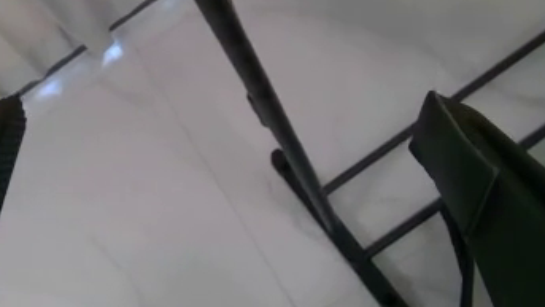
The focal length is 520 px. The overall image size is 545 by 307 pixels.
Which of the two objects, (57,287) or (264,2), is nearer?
(57,287)

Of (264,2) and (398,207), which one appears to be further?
(264,2)

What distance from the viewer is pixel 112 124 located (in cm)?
120.9

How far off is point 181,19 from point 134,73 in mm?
184

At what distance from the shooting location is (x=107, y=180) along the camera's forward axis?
3.756 feet

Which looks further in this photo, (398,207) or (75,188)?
(75,188)

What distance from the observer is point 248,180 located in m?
1.081

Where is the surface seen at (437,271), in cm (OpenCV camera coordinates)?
(27.0, 19.6, 94.4)

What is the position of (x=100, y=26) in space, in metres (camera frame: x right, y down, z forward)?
(-0.432, -0.321, 1.248)

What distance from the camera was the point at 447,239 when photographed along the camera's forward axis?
96.1 centimetres

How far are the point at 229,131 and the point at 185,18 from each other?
1.157 ft

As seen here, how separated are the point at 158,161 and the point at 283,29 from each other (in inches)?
16.54

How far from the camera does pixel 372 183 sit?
1028 millimetres

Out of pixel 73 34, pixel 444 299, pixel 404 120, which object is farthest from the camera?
pixel 73 34

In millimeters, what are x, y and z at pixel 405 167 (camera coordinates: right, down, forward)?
(241, 25, 1026)

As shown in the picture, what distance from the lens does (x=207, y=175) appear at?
110.4 cm

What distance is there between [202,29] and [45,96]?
17.74 inches

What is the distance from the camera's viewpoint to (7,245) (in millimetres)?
1129

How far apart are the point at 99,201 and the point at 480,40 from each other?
0.859 meters

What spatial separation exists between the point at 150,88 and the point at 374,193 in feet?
1.875

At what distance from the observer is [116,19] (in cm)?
129.2

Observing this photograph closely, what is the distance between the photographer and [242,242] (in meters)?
1.029

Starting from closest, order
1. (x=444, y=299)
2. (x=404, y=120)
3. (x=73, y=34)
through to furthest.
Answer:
(x=444, y=299)
(x=404, y=120)
(x=73, y=34)
